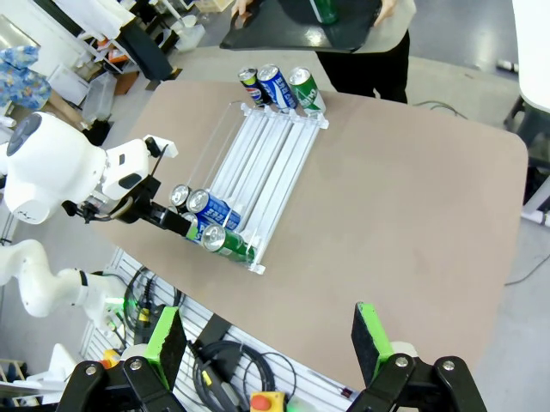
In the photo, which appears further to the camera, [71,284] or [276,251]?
[71,284]

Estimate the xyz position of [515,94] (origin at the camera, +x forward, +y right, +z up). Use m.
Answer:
(1.356, 1.403, 0.697)

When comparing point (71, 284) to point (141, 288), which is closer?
point (71, 284)

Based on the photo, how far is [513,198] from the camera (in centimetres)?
48.9

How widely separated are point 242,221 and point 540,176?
1.42 metres

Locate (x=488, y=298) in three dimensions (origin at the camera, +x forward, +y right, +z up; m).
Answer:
(0.458, 0.382, -0.153)

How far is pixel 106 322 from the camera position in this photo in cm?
89.5

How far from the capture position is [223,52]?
95.81 inches

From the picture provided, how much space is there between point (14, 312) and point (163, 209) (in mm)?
3909

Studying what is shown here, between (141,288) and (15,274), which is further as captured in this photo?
(141,288)

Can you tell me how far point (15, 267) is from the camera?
0.64 meters

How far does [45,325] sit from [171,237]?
268.7cm

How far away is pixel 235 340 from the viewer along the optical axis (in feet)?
2.55

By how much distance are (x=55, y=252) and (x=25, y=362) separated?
4.595 ft

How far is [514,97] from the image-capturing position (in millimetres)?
1357

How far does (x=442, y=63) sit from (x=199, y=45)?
214.0cm

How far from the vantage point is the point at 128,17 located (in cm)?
184.4

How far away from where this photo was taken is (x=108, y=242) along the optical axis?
2.22 meters

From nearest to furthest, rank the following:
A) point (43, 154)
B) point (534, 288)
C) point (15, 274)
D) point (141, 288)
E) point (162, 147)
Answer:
point (43, 154) < point (162, 147) < point (15, 274) < point (141, 288) < point (534, 288)

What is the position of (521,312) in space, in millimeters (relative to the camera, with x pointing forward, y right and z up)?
(1063, 1118, -451)

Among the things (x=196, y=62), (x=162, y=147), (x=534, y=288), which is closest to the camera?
(x=162, y=147)

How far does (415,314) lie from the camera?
0.51 m

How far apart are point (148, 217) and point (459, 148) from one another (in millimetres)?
609
